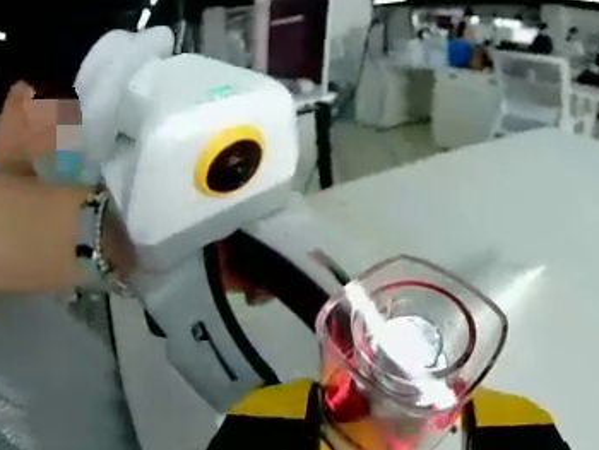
The z-distance from the camera to point x=438, y=223 is 45.6 centimeters.
Going straight from point x=142, y=125 to point x=88, y=127 covers 2.6 centimeters.
The distance from point x=438, y=223 to point x=377, y=130 is 342.6 centimeters.
From the camera's viewpoint, the closer of point x=88, y=127 and point x=106, y=230 is point x=88, y=127.
The range from the camera to point x=142, y=125 is 10.0 centimeters.
